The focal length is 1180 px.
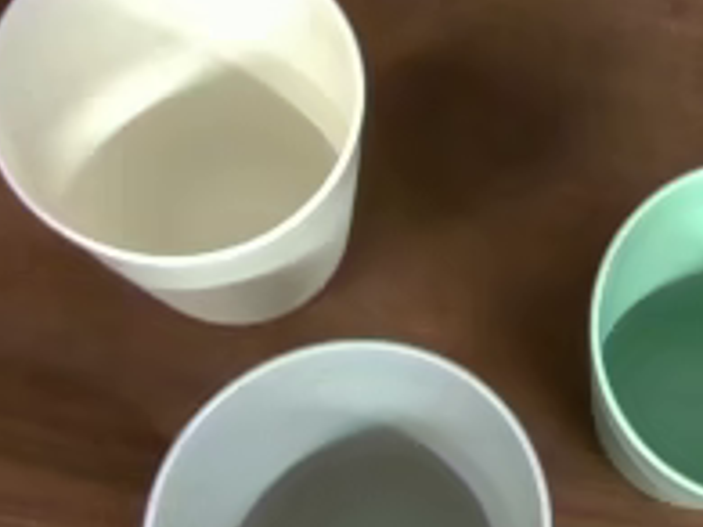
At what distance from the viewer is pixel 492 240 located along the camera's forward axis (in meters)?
0.34

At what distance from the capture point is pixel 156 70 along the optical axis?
313 mm

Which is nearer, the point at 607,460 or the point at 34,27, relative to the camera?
the point at 34,27

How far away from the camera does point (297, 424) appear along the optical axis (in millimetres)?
275

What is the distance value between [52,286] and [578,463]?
14.8 cm

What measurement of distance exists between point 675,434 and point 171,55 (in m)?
0.16

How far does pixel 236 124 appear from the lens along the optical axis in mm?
341

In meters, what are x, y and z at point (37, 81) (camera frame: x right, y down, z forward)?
(-0.064, -0.039, 0.284)

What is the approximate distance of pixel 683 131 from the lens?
1.131ft

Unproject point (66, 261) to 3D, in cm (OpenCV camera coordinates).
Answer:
(-7.2, 0.0, 34.7)

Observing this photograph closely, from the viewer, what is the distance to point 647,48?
0.35 m

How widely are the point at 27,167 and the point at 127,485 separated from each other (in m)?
0.09

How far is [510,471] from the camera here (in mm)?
249

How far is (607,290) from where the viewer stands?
25.7 centimetres

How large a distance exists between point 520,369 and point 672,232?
0.239 ft

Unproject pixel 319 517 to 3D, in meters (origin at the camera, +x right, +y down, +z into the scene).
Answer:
(-0.007, 0.066, 0.313)

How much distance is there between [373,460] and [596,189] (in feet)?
0.34

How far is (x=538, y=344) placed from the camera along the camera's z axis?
327 millimetres

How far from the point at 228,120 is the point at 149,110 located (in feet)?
0.08
